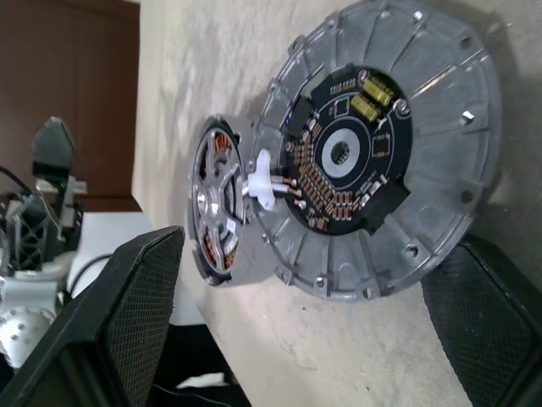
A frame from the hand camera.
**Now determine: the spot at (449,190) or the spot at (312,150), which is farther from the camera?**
Of the spot at (449,190) and the spot at (312,150), the more remote from the camera is the spot at (312,150).

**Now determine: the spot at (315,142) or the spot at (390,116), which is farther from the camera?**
Of the spot at (315,142) and the spot at (390,116), the more remote from the camera is the spot at (315,142).

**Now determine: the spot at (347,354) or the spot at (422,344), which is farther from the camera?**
Of the spot at (347,354) and the spot at (422,344), the more remote from the camera is the spot at (347,354).

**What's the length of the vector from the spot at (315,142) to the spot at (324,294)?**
A straight line from the spot at (315,142) to the spot at (324,294) would be 5.5 centimeters long.

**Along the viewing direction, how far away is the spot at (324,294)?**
The spot at (324,294) lies at roughly 10.6 centimeters from the camera.

